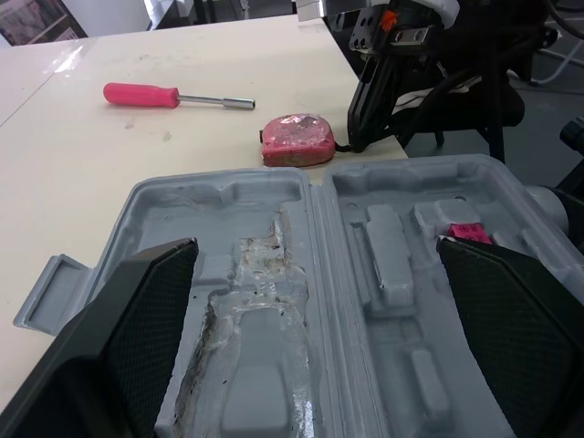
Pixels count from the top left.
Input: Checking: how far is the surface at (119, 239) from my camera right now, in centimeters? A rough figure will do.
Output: Its depth is about 21 cm.
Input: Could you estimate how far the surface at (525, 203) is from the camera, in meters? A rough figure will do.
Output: About 0.20 m.
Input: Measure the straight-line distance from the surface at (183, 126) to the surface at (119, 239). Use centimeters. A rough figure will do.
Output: About 18 cm apart.
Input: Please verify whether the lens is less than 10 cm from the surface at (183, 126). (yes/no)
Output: no
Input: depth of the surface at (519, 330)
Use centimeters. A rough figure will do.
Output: The depth is 7 cm.
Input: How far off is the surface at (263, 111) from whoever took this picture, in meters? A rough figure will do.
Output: About 0.37 m.
